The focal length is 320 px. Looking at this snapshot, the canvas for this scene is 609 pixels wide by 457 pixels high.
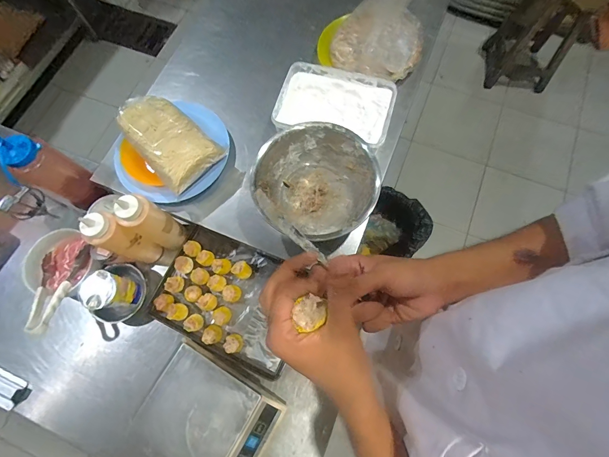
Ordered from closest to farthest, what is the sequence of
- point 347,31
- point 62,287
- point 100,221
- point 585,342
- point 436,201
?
point 585,342 → point 100,221 → point 62,287 → point 347,31 → point 436,201

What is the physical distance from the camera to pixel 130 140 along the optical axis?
0.621 meters

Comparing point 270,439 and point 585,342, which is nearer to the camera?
point 585,342

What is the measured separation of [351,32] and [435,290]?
63.6 cm

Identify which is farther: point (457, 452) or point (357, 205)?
point (357, 205)

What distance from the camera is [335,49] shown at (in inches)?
28.57

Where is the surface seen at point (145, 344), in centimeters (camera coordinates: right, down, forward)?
(-33.4, 24.3, 66.1)

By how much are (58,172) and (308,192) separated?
1.715 feet

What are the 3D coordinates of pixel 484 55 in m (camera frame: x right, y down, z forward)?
(1.115, -1.074, 1.958)

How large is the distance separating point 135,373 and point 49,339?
0.667 feet

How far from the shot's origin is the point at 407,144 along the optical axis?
6.355 feet

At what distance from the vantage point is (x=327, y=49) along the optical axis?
0.724 m

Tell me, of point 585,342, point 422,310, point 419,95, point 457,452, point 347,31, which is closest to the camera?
point 585,342

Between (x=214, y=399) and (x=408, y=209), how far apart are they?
0.985m

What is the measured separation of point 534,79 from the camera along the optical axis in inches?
72.99

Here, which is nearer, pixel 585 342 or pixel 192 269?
pixel 585 342

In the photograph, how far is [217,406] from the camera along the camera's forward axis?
0.562 m

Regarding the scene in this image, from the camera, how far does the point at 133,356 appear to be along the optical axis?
2.153ft

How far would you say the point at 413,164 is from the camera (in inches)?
79.31

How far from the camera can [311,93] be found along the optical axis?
680 millimetres

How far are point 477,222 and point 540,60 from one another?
1194 mm

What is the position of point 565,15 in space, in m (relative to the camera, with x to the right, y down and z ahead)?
(1.416, -1.159, 1.712)

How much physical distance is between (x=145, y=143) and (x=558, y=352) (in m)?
0.671
